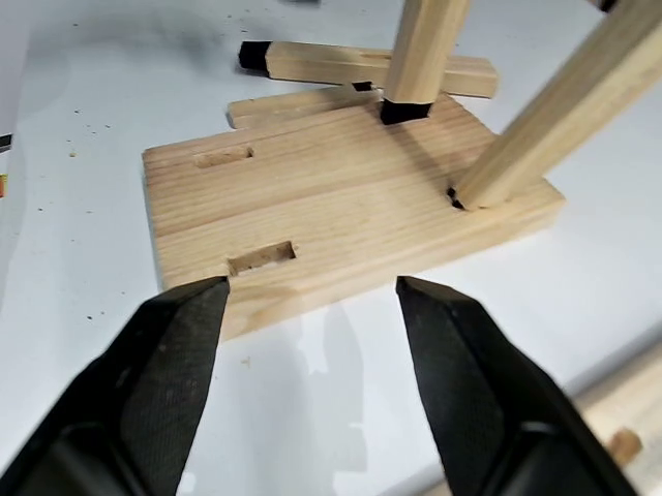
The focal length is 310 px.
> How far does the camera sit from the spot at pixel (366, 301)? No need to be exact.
approx. 171 mm
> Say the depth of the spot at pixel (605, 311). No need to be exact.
approx. 170 mm
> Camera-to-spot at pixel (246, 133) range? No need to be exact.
approx. 214 mm
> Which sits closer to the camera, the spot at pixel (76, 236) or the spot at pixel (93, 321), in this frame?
the spot at pixel (93, 321)
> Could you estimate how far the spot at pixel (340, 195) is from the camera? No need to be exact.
approx. 183 mm
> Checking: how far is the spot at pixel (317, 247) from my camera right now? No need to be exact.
approx. 164 mm
